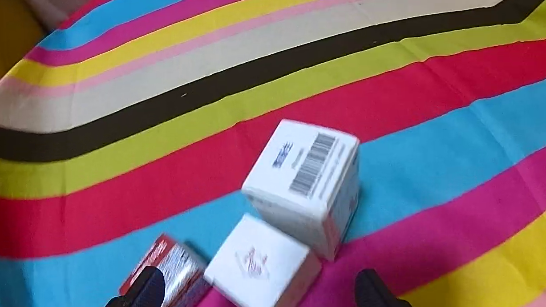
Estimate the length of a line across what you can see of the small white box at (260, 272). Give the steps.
Physical span ≈ 3.8 cm
Edge pixels: (238, 305), (286, 235)
Apparent span = √((286 − 238)² + (305 − 235)²) = 85 px
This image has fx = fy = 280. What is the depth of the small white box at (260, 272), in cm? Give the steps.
Distance from the camera = focal length × physical span / apparent span = 280 × 3.8 / 85 = 12.5 cm
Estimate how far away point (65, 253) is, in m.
0.21
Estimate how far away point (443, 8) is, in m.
0.23
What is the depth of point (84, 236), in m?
0.21
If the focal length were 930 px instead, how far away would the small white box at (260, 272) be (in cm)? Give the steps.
Distance from the camera = focal length × physical span / apparent span = 930 × 3.8 / 85 = 41.6 cm
